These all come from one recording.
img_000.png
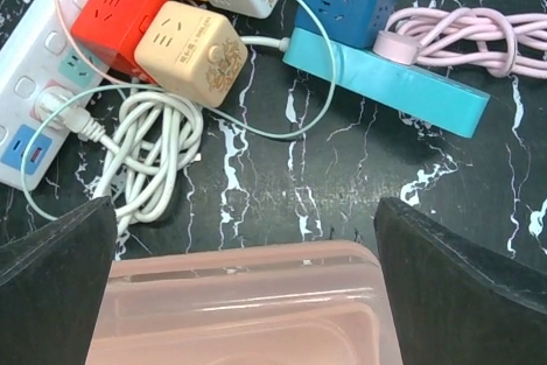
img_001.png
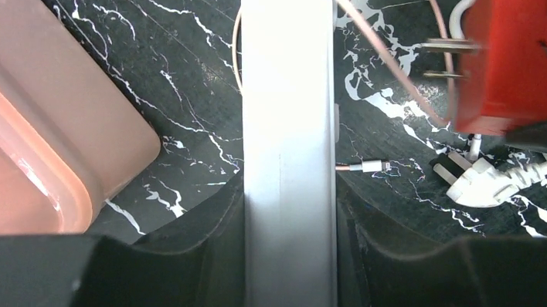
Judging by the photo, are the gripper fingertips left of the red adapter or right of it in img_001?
left

